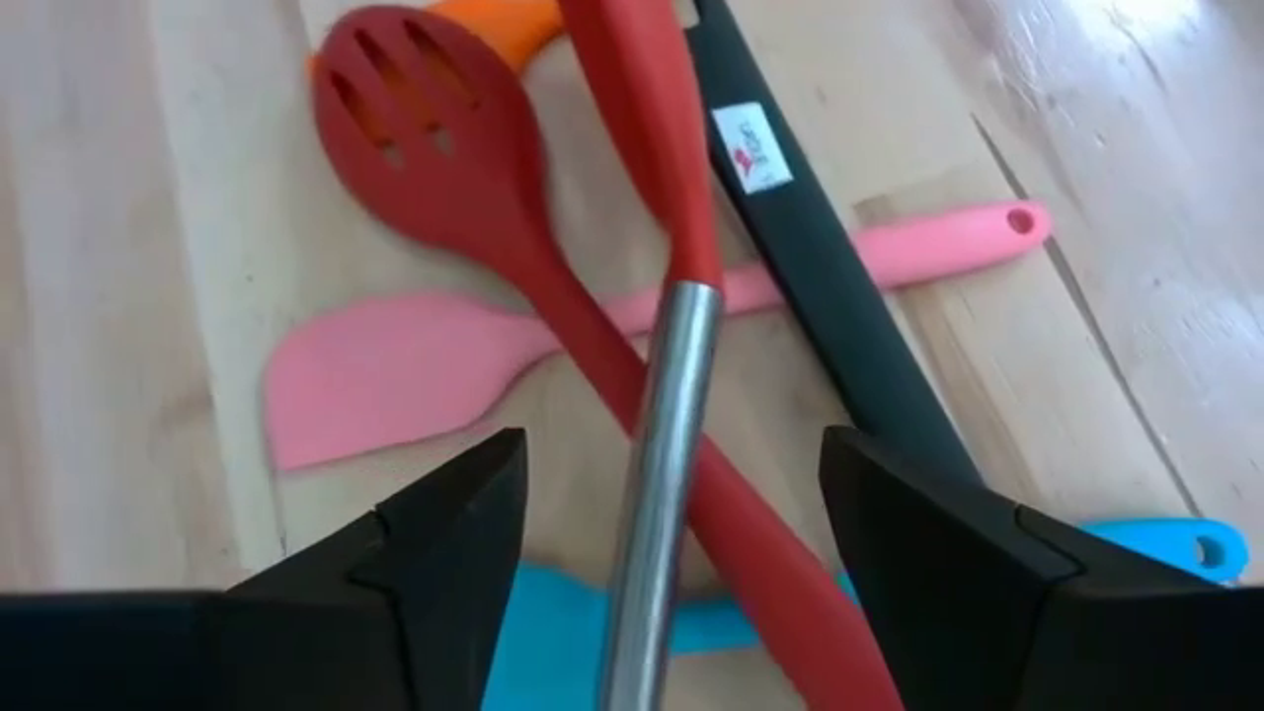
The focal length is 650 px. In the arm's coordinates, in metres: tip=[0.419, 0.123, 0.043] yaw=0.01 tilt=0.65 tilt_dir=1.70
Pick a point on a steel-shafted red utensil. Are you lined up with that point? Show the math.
Steel-shafted red utensil: at (662, 395)
Where the gripper would land if lowered vertically: (692, 470)
Offset right in the image ≈ -0.006 m
Offset up in the image ≈ 0.014 m
Image right, in the arm's axes = (cos(yaw), sin(yaw)) = (cos(0.01), sin(0.01)) = (1.000, 0.010)
Image up, in the arm's axes = (-sin(yaw), cos(yaw)) = (-0.010, 1.000)
Move = offset right × image right + offset up × image up = -0.006 × (1.000, 0.010) + 0.014 × (-0.010, 1.000) = (-0.006, 0.014) m
Target = tip + move = (0.419, 0.123) + (-0.006, 0.014) = (0.413, 0.137) m
Distance to move = √((-0.006)² + 0.014²) = 0.015 m
Lined up (within 0.02 m)? 0.015 < 0.02, so yes
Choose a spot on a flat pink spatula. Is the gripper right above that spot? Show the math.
Flat pink spatula: at (395, 376)
Where the gripper would land if lowered vertically: (692, 470)
Offset right in the image ≈ -0.075 m
Offset up in the image ≈ 0.027 m
Image right, in the arm's axes = (cos(yaw), sin(yaw)) = (cos(0.01), sin(0.01)) = (1.000, 0.010)
Image up, in the arm's axes = (-sin(yaw), cos(yaw)) = (-0.010, 1.000)
Move = offset right × image right + offset up × image up = -0.075 × (1.000, 0.010) + 0.027 × (-0.010, 1.000) = (-0.075, 0.026) m
Target = tip + move = (0.419, 0.123) + (-0.075, 0.026) = (0.344, 0.149) m
Distance to move = √((-0.075)² + 0.026²) = 0.079 m
Lined up (within 0.02 m)? 0.079 ≥ 0.02, so no
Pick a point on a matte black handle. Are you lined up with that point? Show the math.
Matte black handle: at (830, 297)
Where the gripper would land if lowered vertically: (692, 470)
Offset right in the image ≈ 0.033 m
Offset up in the image ≈ 0.043 m
Image right, in the arm's axes = (cos(yaw), sin(yaw)) = (cos(0.01), sin(0.01)) = (1.000, 0.010)
Image up, in the arm's axes = (-sin(yaw), cos(yaw)) = (-0.010, 1.000)
Move = offset right × image right + offset up × image up = 0.033 × (1.000, 0.010) + 0.043 × (-0.010, 1.000) = (0.033, 0.043) m
Target = tip + move = (0.419, 0.123) + (0.033, 0.043) = (0.452, 0.166) m
Distance to move = √(0.033² + 0.043²) = 0.054 m
Lined up (within 0.02 m)? 0.054 ≥ 0.02, so no
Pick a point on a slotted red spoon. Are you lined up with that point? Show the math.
Slotted red spoon: at (445, 147)
Where the gripper would land if lowered vertically: (692, 470)
Offset right in the image ≈ -0.062 m
Offset up in the image ≈ 0.086 m
Image right, in the arm's axes = (cos(yaw), sin(yaw)) = (cos(0.01), sin(0.01)) = (1.000, 0.010)
Image up, in the arm's axes = (-sin(yaw), cos(yaw)) = (-0.010, 1.000)
Move = offset right × image right + offset up × image up = -0.062 × (1.000, 0.010) + 0.086 × (-0.010, 1.000) = (-0.063, 0.085) m
Target = tip + move = (0.419, 0.123) + (-0.063, 0.085) = (0.356, 0.208) m
Distance to move = √((-0.063)² + 0.085²) = 0.106 m
Lined up (within 0.02 m)? 0.106 ≥ 0.02, so no
